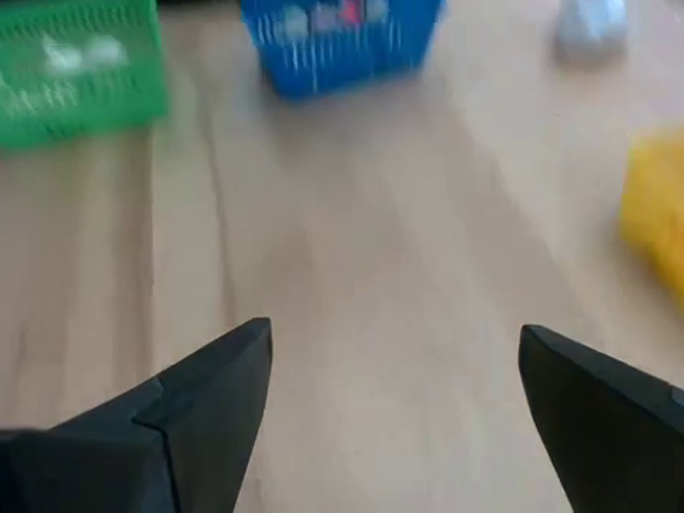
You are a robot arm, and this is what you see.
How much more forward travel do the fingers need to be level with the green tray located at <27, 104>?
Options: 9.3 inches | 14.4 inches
9.3 inches

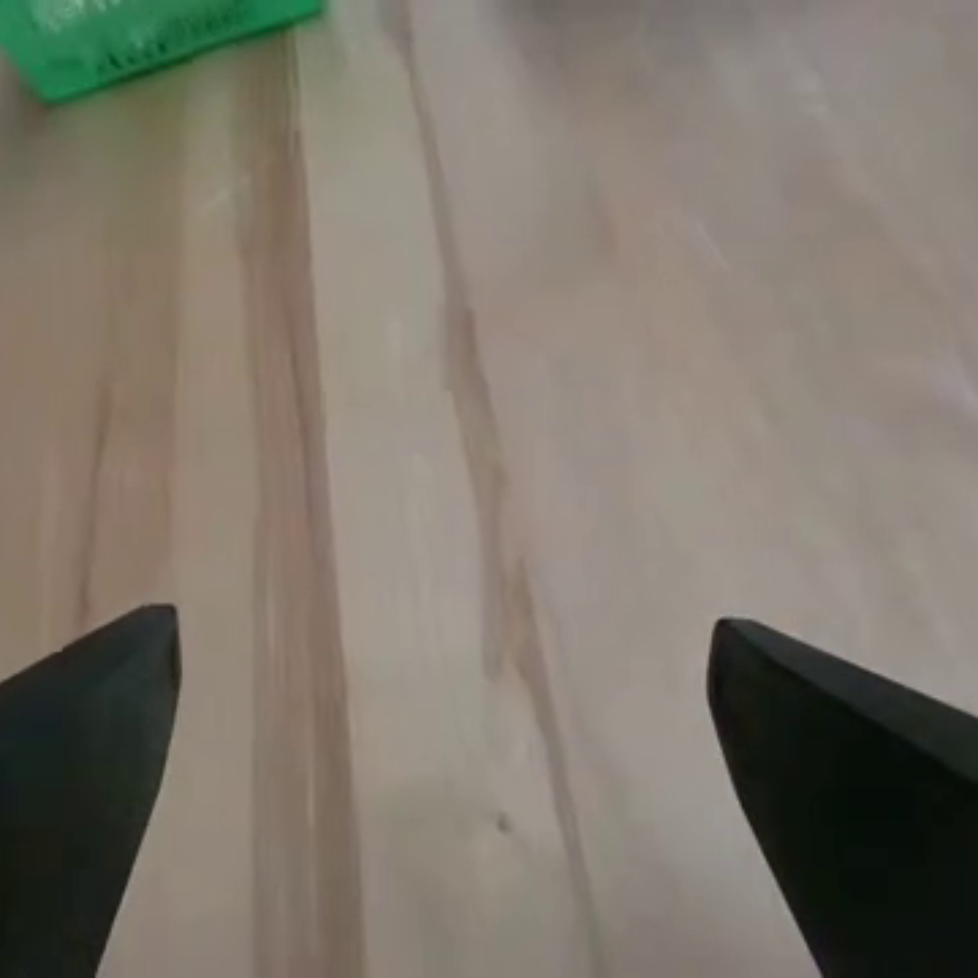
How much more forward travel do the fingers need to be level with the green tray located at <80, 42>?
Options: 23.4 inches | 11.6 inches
11.6 inches

